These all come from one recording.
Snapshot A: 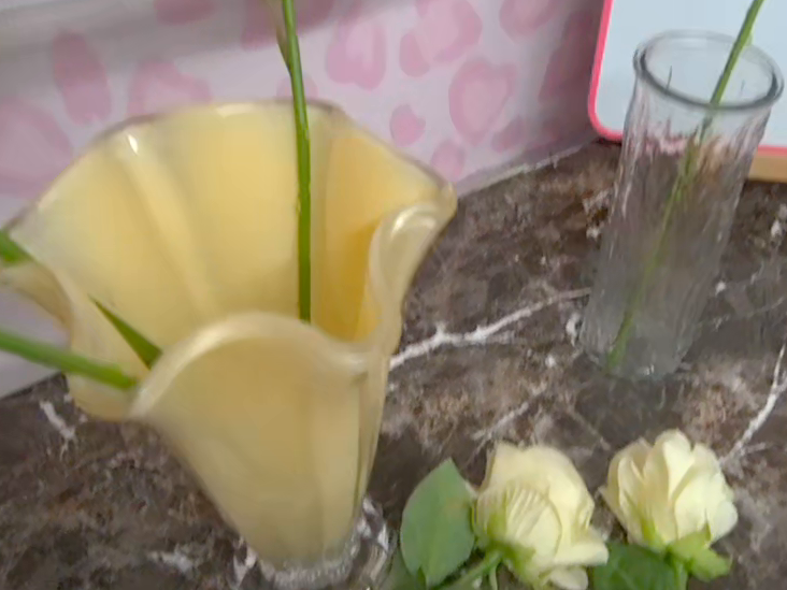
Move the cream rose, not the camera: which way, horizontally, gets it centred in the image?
left
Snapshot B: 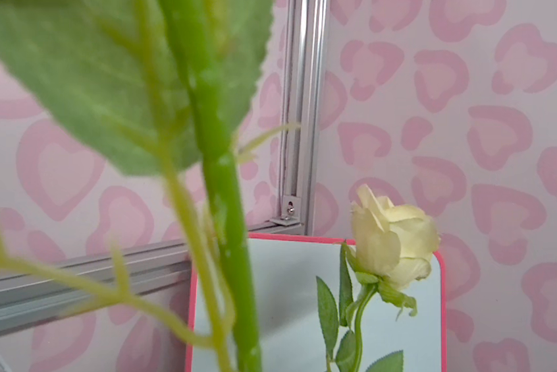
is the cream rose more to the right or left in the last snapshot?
right
